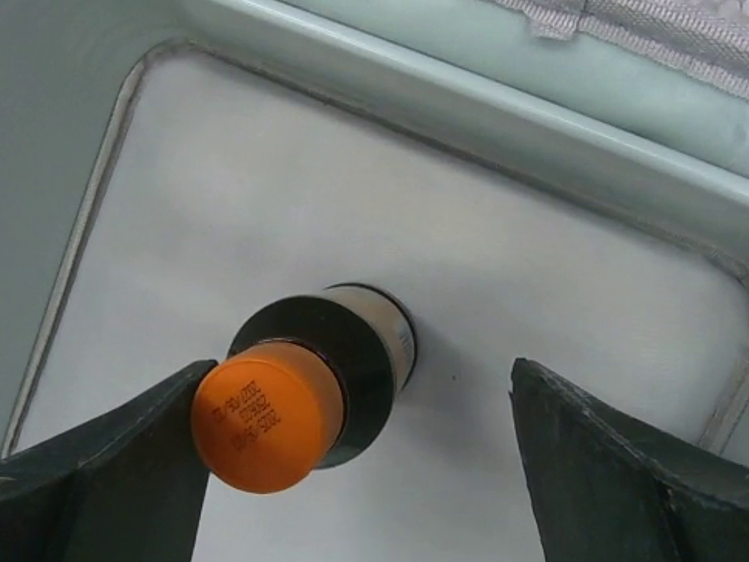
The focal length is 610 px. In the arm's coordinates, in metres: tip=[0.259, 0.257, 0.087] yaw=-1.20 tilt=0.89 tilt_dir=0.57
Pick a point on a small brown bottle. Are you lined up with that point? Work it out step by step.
Small brown bottle: at (329, 354)
Where the gripper would land, going straight down: (366, 374)
Error right in the image ≈ -0.005 m
Error up in the image ≈ 0.006 m
Image right, in the arm's axes = (cos(yaw), sin(yaw)) = (cos(-1.20), sin(-1.20)) = (0.362, -0.932)
Image up, in the arm's axes = (-sin(yaw), cos(yaw)) = (0.932, 0.362)
Move = error right × image right + error up × image up = -0.005 × (0.362, -0.932) + 0.006 × (0.932, 0.362) = (0.004, 0.007) m
Goal = tip + move = (0.259, 0.257) + (0.004, 0.007) = (0.263, 0.264) m
Distance to move = √(0.004² + 0.007²) = 0.008 m
Lined up (within 0.02 m)? 0.008 < 0.02, so yes
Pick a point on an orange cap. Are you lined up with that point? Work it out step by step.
Orange cap: at (261, 423)
Where the gripper would land, going straight down: (366, 374)
Error right in the image ≈ -0.012 m
Error up in the image ≈ -0.005 m
Image right, in the arm's axes = (cos(yaw), sin(yaw)) = (cos(-1.20), sin(-1.20)) = (0.362, -0.932)
Image up, in the arm's axes = (-sin(yaw), cos(yaw)) = (0.932, 0.362)
Move = error right × image right + error up × image up = -0.012 × (0.362, -0.932) + (-0.005) × (0.932, 0.362) = (-0.009, 0.009) m
Goal = tip + move = (0.259, 0.257) + (-0.009, 0.009) = (0.250, 0.266) m
Distance to move = √((-0.009)² + 0.009²) = 0.013 m
Lined up (within 0.02 m)? 0.013 < 0.02, so yes
